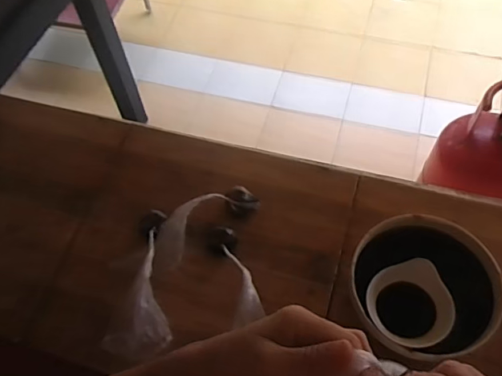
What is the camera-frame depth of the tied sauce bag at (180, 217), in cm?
68.8
